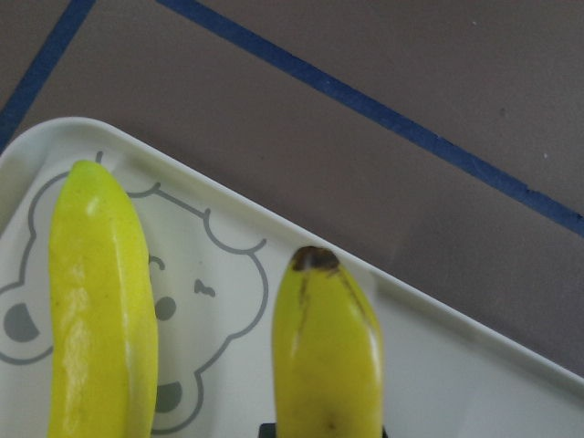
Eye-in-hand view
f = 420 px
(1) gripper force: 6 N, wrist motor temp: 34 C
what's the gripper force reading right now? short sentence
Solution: Gripper force is 6 N.
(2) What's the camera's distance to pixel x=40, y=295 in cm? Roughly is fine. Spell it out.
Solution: Nineteen centimetres
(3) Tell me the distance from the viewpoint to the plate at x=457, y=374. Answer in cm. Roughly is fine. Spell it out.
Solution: Twenty centimetres
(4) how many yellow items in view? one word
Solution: Two
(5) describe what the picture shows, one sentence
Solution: Two yellow banana-shaped items, one with a dark tip, are seen over a white tray with a grey cartoon animal drawing, next to blue lines on a brownish surface.
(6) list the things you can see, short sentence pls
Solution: Two banana-like items, a white tray with a cartoon drawing, and blue lines on a brownish surface.
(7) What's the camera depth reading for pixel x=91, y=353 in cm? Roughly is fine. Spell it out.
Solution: Sixteen centimetres
